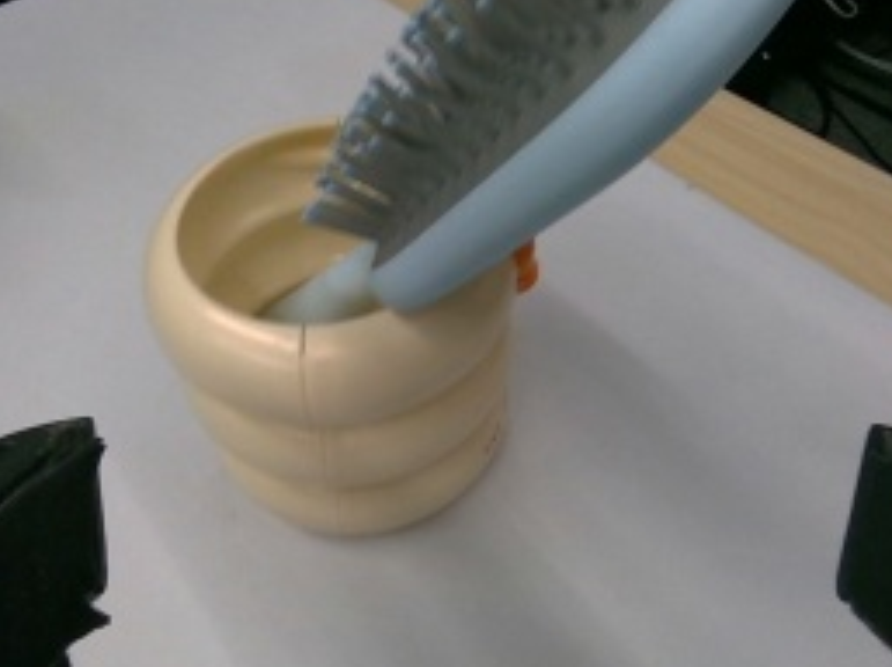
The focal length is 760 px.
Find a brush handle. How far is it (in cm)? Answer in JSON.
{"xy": [675, 67], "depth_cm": 9.9}
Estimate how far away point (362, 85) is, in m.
0.399
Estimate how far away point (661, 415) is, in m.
0.270
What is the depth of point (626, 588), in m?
0.235
